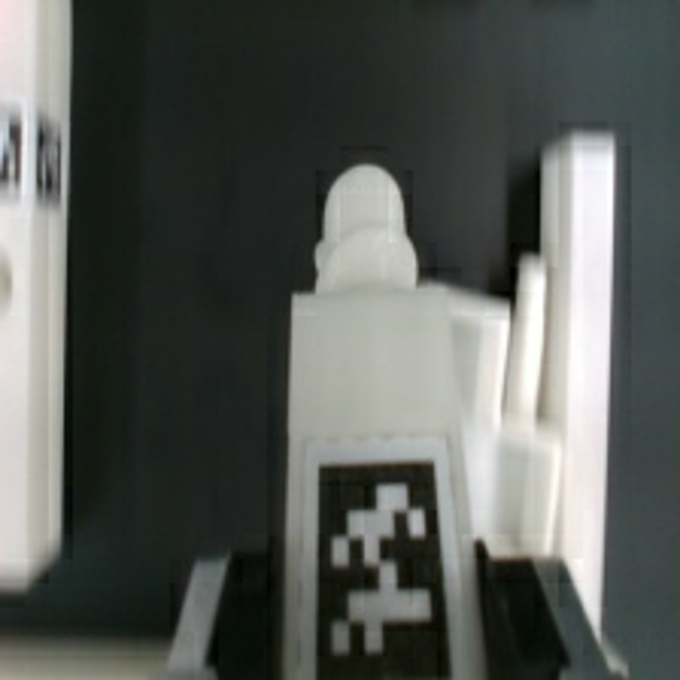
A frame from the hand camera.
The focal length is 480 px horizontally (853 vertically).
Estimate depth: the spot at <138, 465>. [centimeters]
24 centimeters.
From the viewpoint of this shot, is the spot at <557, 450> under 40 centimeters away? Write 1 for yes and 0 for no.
1
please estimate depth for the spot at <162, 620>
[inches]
10 inches.
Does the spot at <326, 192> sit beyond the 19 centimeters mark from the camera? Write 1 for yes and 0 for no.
1
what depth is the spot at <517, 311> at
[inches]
9 inches.
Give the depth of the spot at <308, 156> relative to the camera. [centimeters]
24 centimeters.
